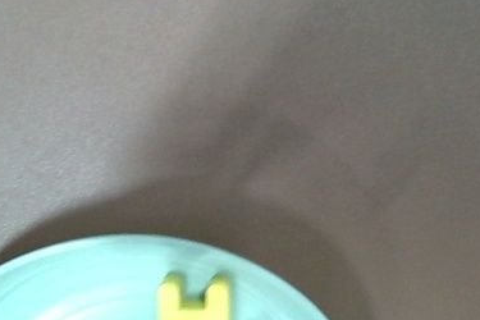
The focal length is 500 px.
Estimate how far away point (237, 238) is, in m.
0.215
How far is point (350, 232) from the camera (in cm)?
21.9
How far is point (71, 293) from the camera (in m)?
0.209
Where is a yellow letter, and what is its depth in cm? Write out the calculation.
Location: (179, 312)
Edges: (158, 312), (229, 312)
Apparent size = 229 - 158 = 71 px
Actual size: about 3.0 cm
Depth = focal length * actual size / apparent size = 500 * 3.0 / 71 = 21.1 cm
